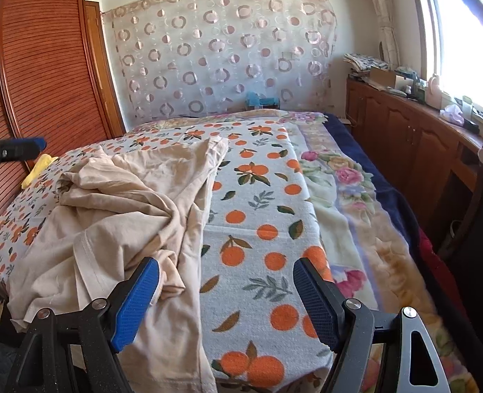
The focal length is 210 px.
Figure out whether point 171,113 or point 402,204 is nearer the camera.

point 402,204

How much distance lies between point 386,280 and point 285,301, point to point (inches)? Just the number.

19

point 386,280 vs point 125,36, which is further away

point 125,36

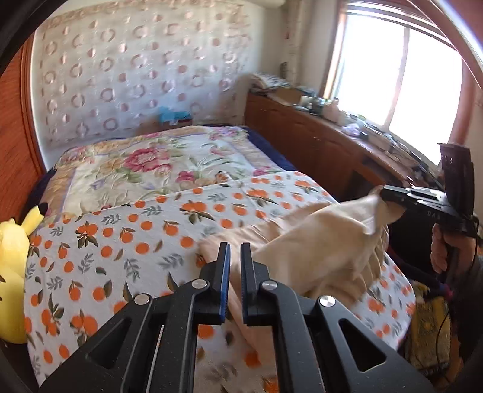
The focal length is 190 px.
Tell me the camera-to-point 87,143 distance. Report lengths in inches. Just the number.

53

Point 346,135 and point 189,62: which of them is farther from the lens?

point 189,62

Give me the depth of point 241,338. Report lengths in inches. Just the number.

7

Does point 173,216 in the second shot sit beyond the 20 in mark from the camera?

no

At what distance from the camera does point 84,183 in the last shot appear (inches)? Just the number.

26

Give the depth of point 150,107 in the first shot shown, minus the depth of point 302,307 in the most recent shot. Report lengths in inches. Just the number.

81

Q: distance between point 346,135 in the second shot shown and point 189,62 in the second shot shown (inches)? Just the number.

62

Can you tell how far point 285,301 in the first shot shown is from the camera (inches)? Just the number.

7

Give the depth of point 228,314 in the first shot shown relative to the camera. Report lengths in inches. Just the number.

6

